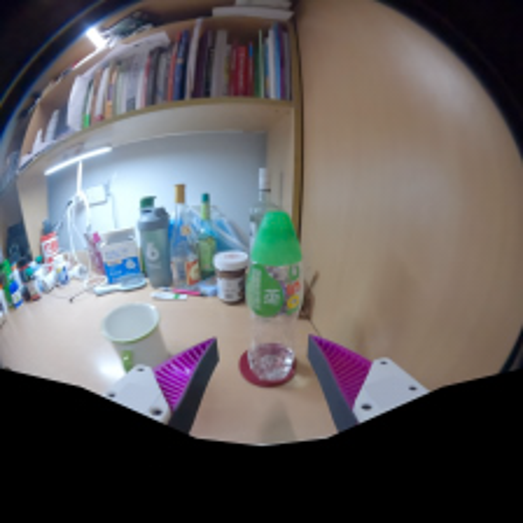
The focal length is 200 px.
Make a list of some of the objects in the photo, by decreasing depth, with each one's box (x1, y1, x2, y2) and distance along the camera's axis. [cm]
- glass bottle: [198, 194, 217, 280], 54.0 cm
- glass bottle: [170, 184, 201, 287], 50.5 cm
- glass bottle: [250, 168, 278, 250], 49.3 cm
- brown jar with white lid: [212, 250, 247, 304], 43.7 cm
- red round coaster: [238, 350, 297, 388], 27.5 cm
- plastic bottle with green cap: [247, 210, 304, 383], 19.6 cm

